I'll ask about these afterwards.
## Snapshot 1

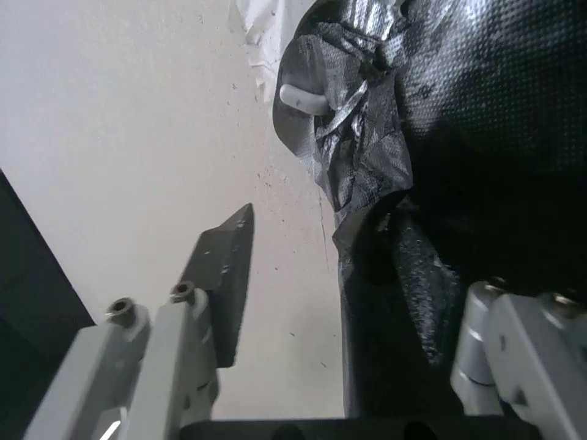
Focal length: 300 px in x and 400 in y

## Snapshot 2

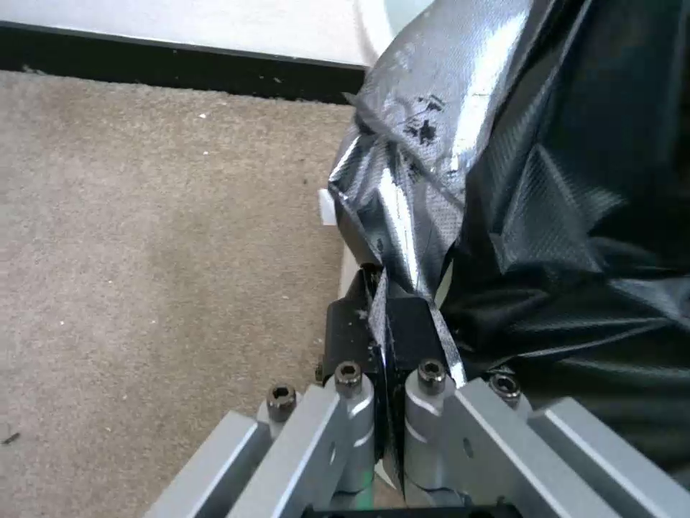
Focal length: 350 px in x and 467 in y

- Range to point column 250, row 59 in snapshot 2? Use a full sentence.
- Along the camera's viewing axis, point column 250, row 59 in snapshot 2 is 59.1 centimetres out.
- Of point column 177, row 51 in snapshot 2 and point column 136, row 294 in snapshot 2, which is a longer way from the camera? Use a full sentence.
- Of point column 177, row 51 in snapshot 2 and point column 136, row 294 in snapshot 2, the one farther from the camera is point column 177, row 51 in snapshot 2.
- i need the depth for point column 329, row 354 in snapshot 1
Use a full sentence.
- The z-distance from the camera to point column 329, row 354 in snapshot 1 is 26.9 centimetres.
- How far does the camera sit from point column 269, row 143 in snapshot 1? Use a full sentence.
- The camera sees point column 269, row 143 in snapshot 1 at a depth of 18.7 centimetres.
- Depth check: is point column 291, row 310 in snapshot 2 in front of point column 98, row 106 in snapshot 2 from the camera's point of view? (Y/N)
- Y
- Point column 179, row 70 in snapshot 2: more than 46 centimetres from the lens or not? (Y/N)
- Y
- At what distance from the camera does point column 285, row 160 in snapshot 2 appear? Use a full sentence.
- Along the camera's viewing axis, point column 285, row 160 in snapshot 2 is 54.1 centimetres out.
